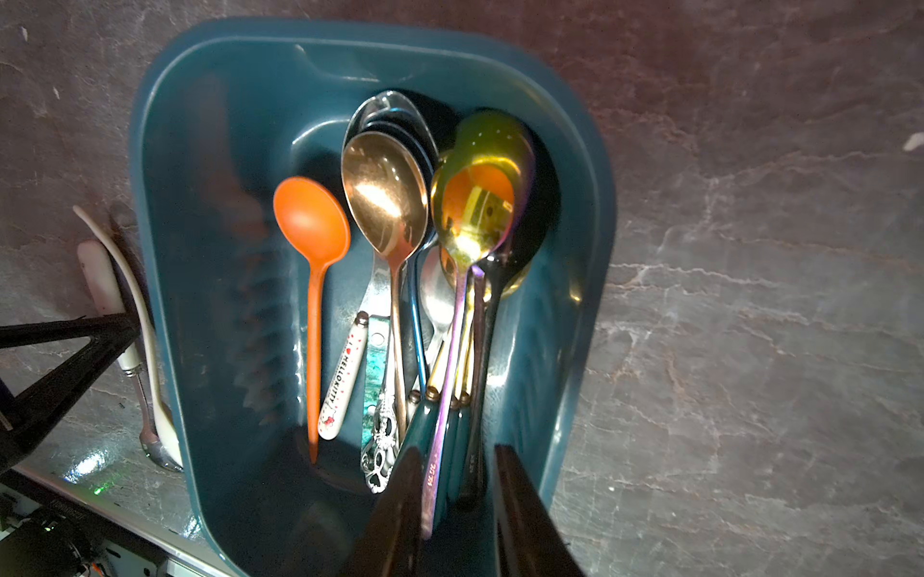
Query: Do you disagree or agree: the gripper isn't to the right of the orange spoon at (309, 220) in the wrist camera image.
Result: Disagree
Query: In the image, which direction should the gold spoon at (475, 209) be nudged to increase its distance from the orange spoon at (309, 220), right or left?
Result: Right
